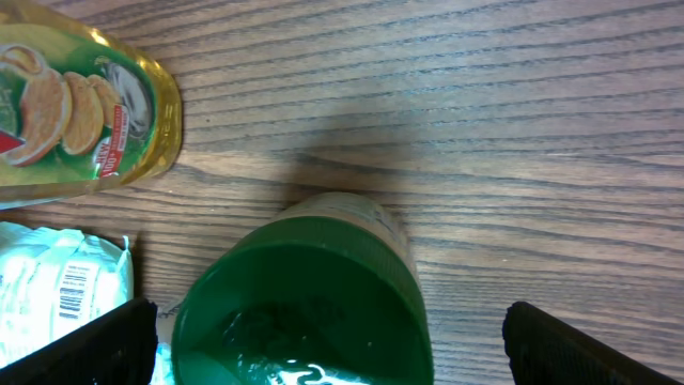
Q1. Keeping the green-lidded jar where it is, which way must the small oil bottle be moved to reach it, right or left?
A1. right

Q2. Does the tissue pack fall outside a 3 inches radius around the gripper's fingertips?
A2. Yes

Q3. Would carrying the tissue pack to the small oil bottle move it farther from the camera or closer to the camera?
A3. closer

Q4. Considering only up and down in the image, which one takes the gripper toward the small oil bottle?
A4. up

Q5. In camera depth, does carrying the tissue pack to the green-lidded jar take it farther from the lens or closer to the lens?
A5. closer

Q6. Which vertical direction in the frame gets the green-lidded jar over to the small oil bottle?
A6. up

